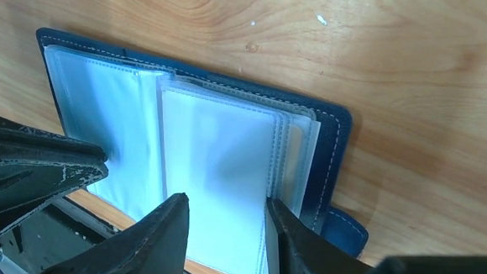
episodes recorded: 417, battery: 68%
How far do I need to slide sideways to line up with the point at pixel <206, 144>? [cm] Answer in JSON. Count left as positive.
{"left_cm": 0.8}
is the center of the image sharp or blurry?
fairly sharp, stitching is visible
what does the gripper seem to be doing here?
handling a blue stitched item on a wooden surface
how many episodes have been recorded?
417 episodes
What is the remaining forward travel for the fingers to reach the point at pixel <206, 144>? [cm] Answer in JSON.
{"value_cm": 2.2}
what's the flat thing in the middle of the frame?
light blue stitched panel with dark blue edging, maybe a wallet
